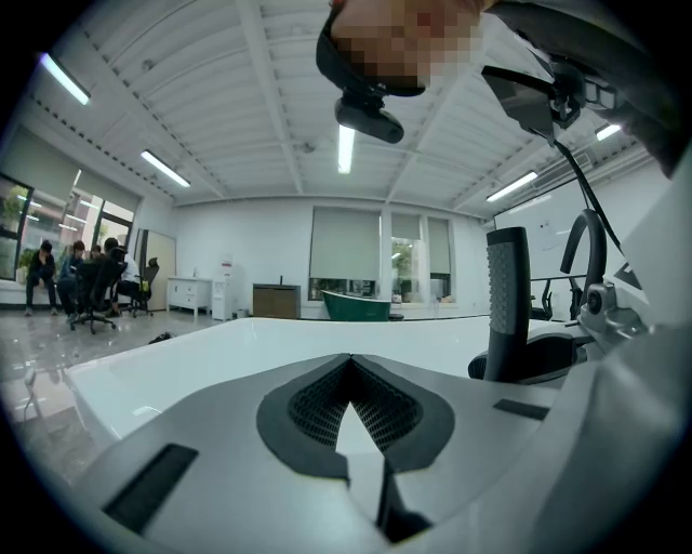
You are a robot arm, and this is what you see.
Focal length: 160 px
the green tub near (363, 310) camera depth (feet):
8.6
the ceiling strip light near (347, 146) camera distance (feet):
5.9
the green tub near (363, 310) → the ceiling strip light near (347, 146) length (feet):
7.9
measured depth of the spot at (436, 187) (feet):
9.8
